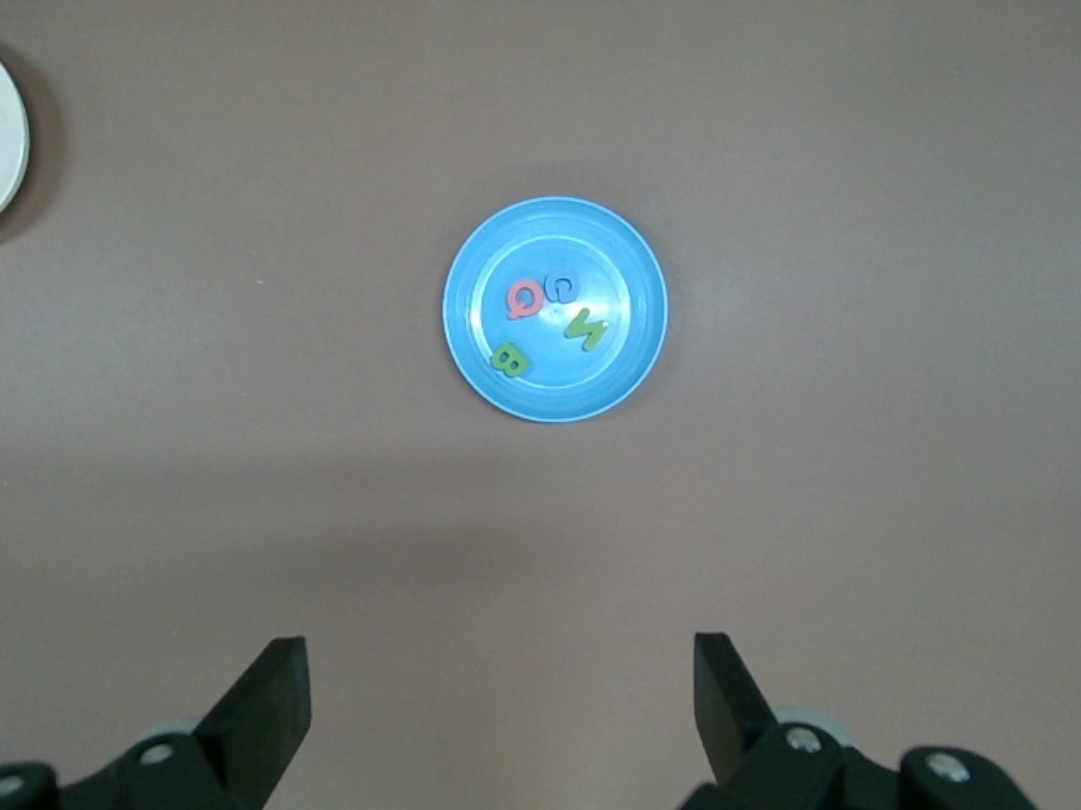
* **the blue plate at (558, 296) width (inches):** 8
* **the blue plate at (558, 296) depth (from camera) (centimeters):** 59
